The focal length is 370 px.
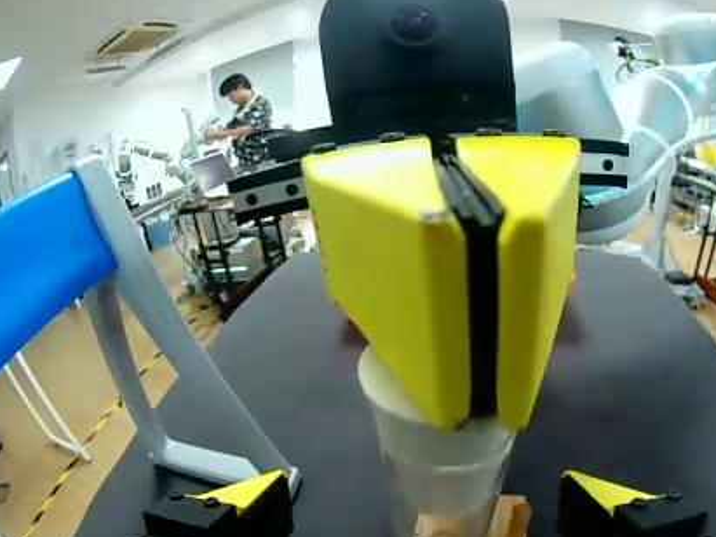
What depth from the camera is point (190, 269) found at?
280.6 cm

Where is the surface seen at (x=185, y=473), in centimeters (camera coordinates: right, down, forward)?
(-16.8, 17.5, 27.6)

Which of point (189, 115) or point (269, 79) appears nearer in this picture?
point (189, 115)

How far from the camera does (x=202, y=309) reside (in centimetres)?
243.9

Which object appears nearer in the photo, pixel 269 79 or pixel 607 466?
pixel 607 466

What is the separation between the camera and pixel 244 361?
428 mm

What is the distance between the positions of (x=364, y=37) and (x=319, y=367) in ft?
1.126

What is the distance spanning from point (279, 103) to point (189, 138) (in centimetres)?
294.5

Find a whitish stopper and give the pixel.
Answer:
(394, 400)

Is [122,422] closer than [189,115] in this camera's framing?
Yes

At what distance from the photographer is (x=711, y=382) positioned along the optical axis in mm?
250

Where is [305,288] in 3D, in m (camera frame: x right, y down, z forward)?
(-0.083, 0.030, 0.587)

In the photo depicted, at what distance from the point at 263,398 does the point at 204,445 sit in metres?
0.082

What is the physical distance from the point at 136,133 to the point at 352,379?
5587 mm

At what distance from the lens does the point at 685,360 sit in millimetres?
292

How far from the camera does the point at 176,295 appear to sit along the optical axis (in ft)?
9.179

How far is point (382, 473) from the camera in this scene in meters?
0.256

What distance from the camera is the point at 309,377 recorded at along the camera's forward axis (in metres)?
0.382
